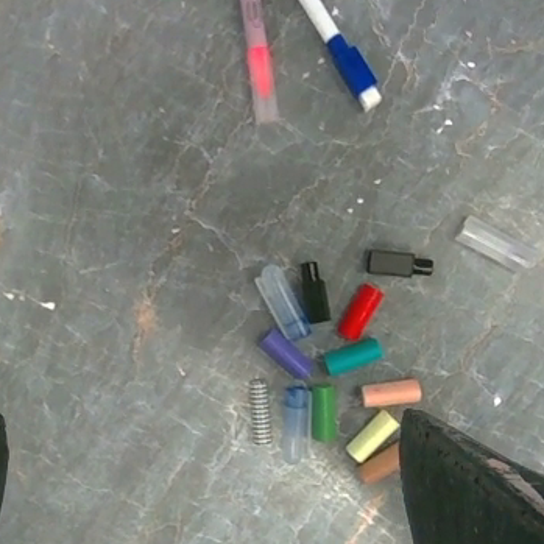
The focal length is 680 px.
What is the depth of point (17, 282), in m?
0.393
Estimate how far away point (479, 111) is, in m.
0.354
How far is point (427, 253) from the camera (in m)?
0.364
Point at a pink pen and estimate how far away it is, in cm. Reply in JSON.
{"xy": [264, 100], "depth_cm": 35.9}
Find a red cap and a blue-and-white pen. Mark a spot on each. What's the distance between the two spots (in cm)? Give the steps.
Red cap: at (370, 295), depth ≈ 36.2 cm
Blue-and-white pen: at (346, 58), depth ≈ 34.8 cm
Offset across the image ≈ 12.3 cm
Depth offset = 36.2 - 34.8 = 1.4 cm
Distance = √(offset across the image² + depth offset²) = √(12.3² + 1.4²) = 12.4 cm
